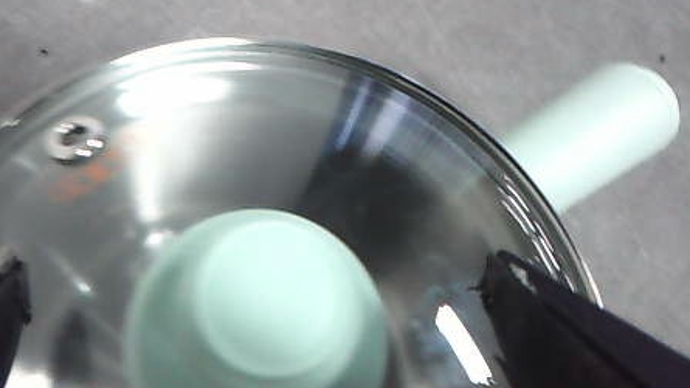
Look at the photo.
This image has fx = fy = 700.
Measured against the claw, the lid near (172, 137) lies left.
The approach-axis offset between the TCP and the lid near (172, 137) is 62 millimeters.
